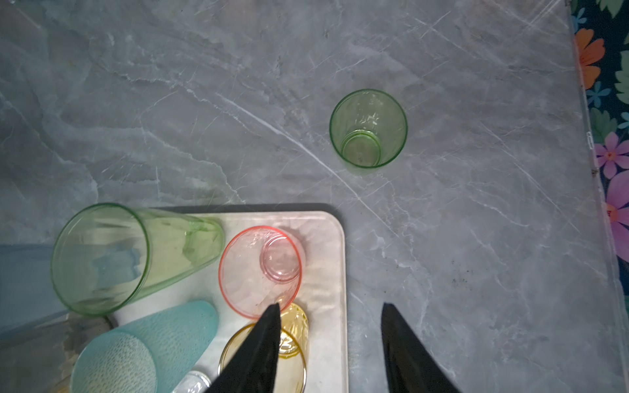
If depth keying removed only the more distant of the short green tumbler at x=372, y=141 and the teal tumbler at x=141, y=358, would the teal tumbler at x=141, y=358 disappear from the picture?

No.

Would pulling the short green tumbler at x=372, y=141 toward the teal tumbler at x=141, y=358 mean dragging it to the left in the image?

Yes.

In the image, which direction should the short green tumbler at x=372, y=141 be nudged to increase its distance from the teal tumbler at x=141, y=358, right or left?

Right.

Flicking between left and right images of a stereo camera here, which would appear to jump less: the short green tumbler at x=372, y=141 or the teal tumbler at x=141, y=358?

The short green tumbler.

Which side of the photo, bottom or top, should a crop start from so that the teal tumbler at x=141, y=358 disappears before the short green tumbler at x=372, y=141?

Bottom.

